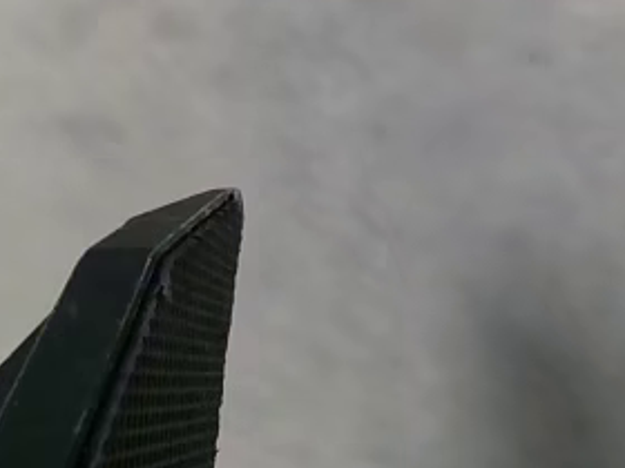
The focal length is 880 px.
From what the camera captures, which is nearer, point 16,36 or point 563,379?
point 563,379

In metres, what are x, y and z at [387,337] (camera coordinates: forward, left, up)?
(0.148, -0.013, -0.017)

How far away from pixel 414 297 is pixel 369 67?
1.96 inches

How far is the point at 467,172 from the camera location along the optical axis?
0.158 meters

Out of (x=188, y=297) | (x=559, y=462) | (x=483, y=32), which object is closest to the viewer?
(x=188, y=297)

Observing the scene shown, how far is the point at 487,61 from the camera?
16.7 cm

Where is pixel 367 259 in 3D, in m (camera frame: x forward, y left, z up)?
(0.156, -0.010, -0.004)

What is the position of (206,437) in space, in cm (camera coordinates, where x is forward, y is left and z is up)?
(9.0, 1.0, -2.0)

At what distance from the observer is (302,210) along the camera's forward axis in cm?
16.5

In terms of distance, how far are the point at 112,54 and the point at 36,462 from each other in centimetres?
14.3

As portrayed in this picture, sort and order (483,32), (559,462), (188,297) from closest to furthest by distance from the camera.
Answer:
(188,297)
(559,462)
(483,32)

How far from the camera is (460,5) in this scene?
173 millimetres

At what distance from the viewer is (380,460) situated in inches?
5.47

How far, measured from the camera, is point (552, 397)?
0.444ft

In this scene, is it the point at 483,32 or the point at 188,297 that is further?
the point at 483,32

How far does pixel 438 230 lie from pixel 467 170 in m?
0.013

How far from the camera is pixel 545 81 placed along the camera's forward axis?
16.1 centimetres

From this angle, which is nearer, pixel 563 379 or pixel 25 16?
pixel 563 379

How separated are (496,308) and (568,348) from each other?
0.043 ft

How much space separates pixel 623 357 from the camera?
134 millimetres

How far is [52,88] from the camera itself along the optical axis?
0.194 metres
